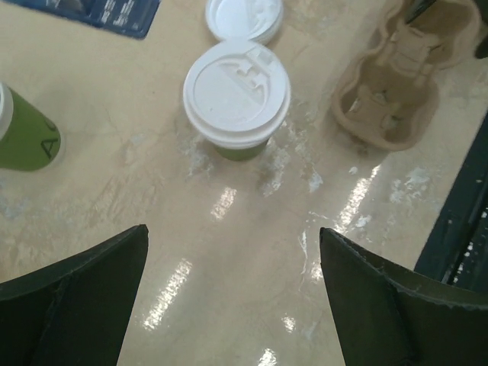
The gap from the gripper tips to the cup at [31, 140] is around 25 centimetres.
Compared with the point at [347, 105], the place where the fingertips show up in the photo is lower.
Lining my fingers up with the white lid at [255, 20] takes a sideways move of 2 centimetres to the right.
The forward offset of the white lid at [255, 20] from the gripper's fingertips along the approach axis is 30 centimetres.
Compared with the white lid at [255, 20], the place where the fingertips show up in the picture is lower.
